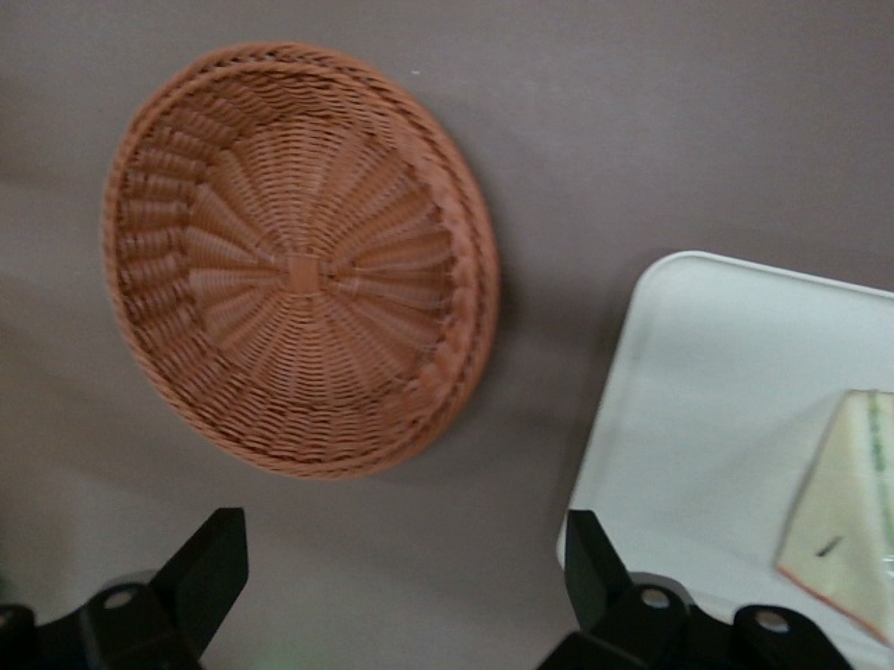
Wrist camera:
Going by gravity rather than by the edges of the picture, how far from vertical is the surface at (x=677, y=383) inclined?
~89 deg
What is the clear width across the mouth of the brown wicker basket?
~27.3 centimeters
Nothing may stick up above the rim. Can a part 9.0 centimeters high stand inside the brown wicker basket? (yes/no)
no
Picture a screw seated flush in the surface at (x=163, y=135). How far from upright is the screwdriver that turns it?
~62 deg
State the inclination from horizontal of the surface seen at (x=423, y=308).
~5 deg
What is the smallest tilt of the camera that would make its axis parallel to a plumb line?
~20 deg
